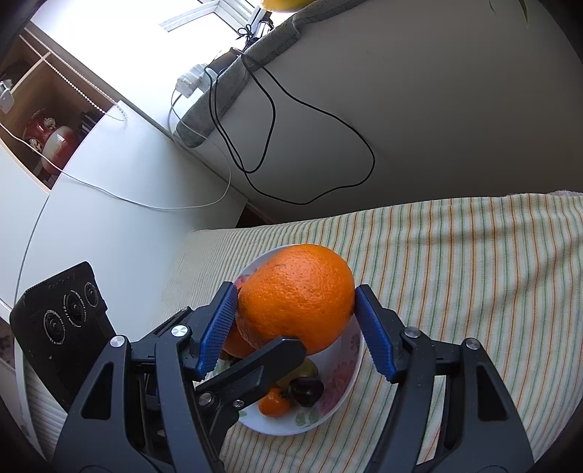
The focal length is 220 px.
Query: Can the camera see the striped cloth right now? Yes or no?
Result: Yes
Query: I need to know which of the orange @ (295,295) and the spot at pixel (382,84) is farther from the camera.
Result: The spot at pixel (382,84)
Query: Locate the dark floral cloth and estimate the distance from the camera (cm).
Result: Not in frame
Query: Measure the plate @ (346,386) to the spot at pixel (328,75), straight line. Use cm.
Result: 34.9 centimeters
